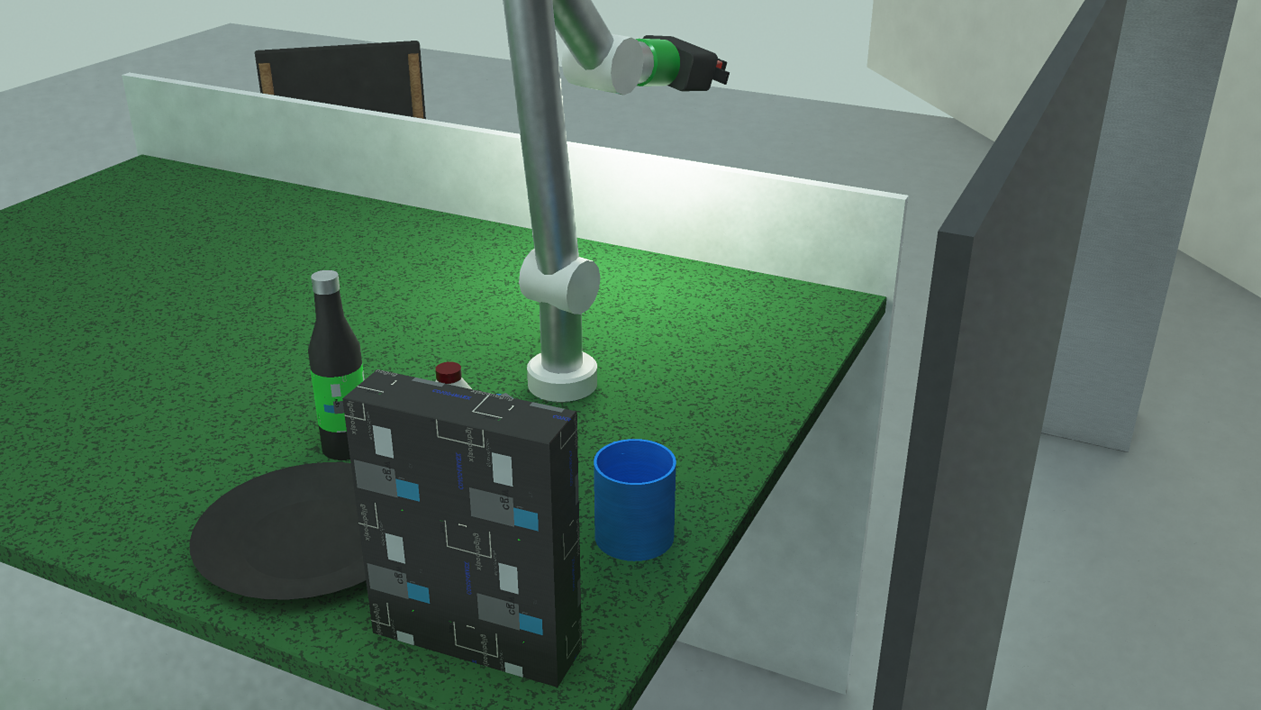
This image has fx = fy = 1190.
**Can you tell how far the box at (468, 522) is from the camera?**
approx. 1.05 meters

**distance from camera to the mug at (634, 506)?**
approx. 1.23 meters

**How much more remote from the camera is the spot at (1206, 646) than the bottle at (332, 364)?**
approx. 0.98 meters

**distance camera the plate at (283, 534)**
approx. 1.30 meters

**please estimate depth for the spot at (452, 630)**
approx. 1.12 meters

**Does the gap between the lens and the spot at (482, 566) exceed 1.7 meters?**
no

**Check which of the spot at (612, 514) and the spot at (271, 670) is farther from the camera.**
the spot at (271, 670)

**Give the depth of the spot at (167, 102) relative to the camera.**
approx. 2.32 meters

